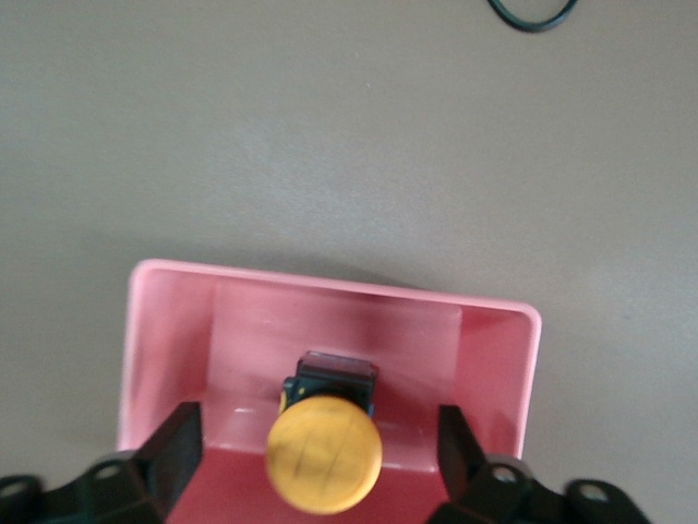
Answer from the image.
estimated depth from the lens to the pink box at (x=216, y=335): 21cm
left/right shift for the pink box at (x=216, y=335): left by 6cm
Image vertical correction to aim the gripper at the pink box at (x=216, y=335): up
